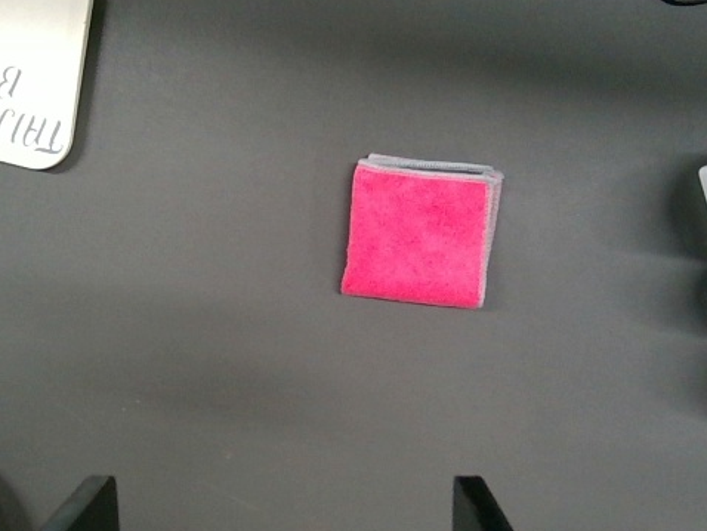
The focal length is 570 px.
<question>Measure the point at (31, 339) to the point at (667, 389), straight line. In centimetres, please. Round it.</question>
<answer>59 centimetres.</answer>
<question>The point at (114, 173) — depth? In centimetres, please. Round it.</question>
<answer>51 centimetres.</answer>
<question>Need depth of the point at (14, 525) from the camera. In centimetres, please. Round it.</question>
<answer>56 centimetres.</answer>
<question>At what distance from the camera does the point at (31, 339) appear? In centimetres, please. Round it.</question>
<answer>54 centimetres.</answer>
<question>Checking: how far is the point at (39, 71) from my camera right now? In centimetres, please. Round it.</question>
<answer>50 centimetres.</answer>
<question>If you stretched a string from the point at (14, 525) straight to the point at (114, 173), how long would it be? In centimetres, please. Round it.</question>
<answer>39 centimetres.</answer>
